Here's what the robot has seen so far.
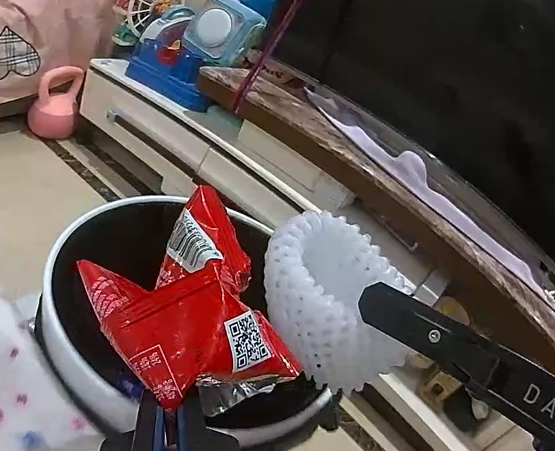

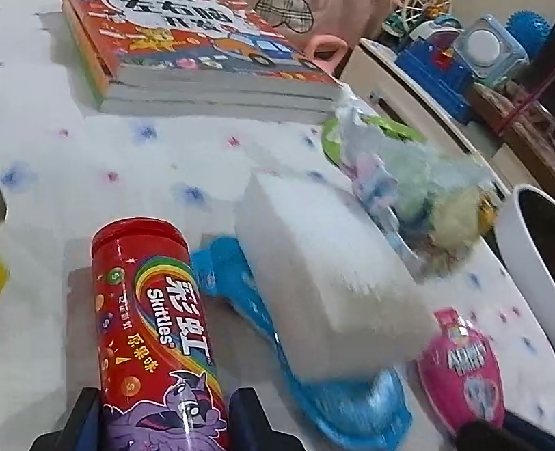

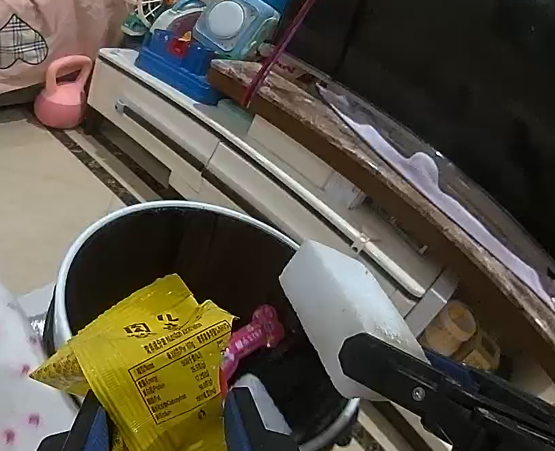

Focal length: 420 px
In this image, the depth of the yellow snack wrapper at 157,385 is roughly 0.100 meters.
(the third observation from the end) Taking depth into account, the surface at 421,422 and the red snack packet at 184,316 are 0.913 meters apart.
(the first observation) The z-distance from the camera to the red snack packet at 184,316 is 0.114 meters.
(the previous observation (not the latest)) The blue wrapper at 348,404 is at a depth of 0.133 meters.
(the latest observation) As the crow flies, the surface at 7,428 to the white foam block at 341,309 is 0.165 meters.
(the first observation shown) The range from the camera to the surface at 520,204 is 0.853 meters.
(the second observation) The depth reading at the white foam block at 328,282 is 0.119 meters.
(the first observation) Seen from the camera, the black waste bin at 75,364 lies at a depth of 0.178 meters.
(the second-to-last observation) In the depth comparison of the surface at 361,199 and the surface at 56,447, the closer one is the surface at 56,447.
